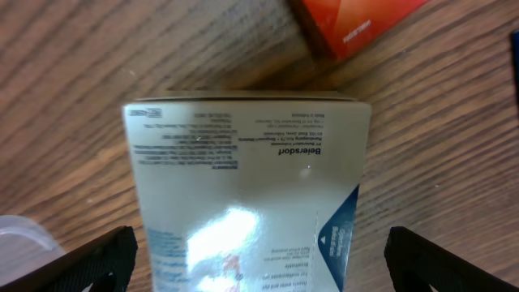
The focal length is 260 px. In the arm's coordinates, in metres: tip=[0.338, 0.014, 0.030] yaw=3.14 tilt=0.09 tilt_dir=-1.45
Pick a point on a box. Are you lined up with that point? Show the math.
Box: pixel (242, 202)
Spot straight below the gripper: (256, 235)
Error right in the image: about -0.005 m
Error up in the image: about 0.014 m
Image right, in the arm's axes = (cos(yaw), sin(yaw)) = (cos(3.14), sin(3.14)) = (-1.000, 0.002)
Image up, in the arm's axes = (-sin(yaw), cos(yaw)) = (-0.002, -1.000)
Move = error right * image right + error up * image up = -0.005 * (-1.000, 0.002) + 0.014 * (-0.002, -1.000) = (0.005, -0.014) m
Target = tip + move = (0.338, 0.014) + (0.005, -0.014) = (0.343, 0.000) m
Length of the move = sqrt(0.005^2 + (-0.014)^2) = 0.015 m
Lined up (within 0.02 m)? 0.015 < 0.02, so yes
